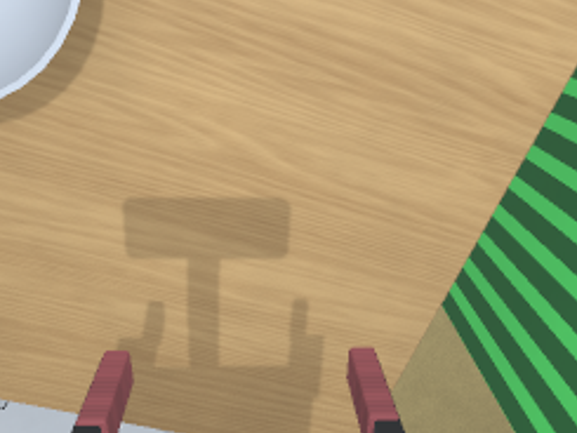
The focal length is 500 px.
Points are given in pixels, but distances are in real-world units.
Distance (the spot at pixel (83,156), the spot at pixel (15,285)): 100 mm
Distance (the spot at pixel (116,321), the spot at pixel (168,262)): 57 mm
Distance (the spot at pixel (441,234), the spot at pixel (250,417)): 190 mm
the spot at pixel (250,417) depth (from camera): 358 mm
lens-to-spot at pixel (116,321) distance: 314 mm
depth at the spot at pixel (173,229): 289 mm
